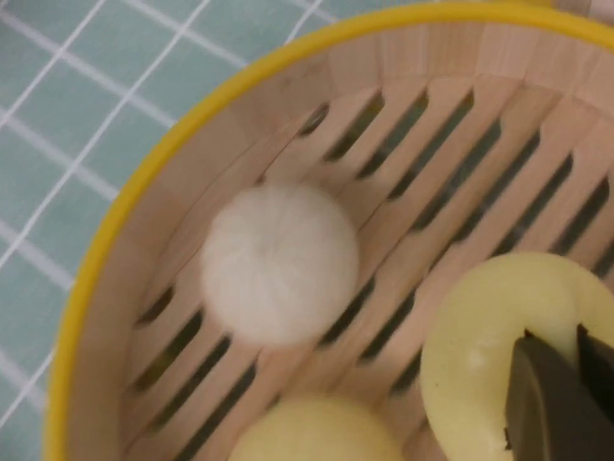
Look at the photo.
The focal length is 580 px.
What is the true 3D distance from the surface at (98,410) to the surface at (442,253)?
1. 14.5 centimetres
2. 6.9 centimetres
1. 14.5 centimetres
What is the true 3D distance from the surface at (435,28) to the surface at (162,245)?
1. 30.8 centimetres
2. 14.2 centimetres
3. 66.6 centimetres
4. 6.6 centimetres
2. 14.2 centimetres
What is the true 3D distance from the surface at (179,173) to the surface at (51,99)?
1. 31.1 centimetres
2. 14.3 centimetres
2. 14.3 centimetres
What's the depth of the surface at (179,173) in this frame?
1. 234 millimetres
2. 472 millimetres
1. 234 millimetres
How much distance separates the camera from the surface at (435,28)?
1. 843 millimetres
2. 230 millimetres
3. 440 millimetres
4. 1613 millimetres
2. 230 millimetres
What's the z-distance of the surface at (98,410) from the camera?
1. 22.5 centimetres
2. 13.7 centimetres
1. 22.5 centimetres
